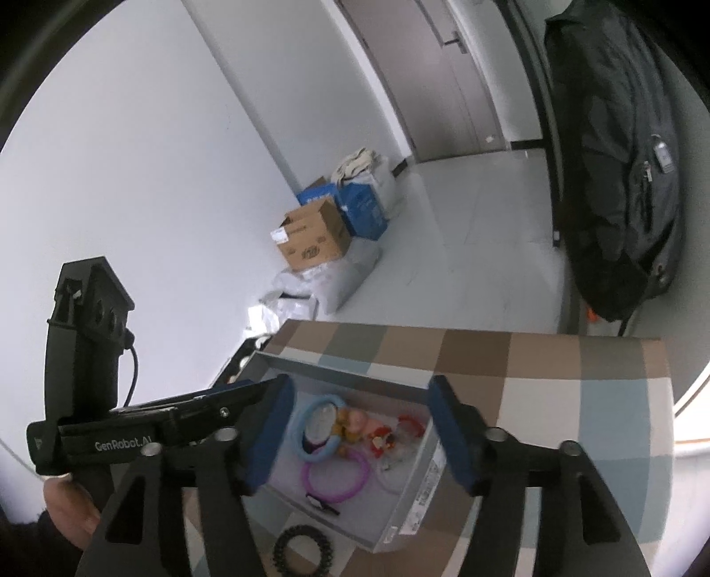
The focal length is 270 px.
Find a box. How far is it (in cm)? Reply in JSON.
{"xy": [311, 237], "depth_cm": 105.4}
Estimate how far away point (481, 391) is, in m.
0.191
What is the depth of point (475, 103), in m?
1.550
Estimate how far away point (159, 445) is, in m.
0.060
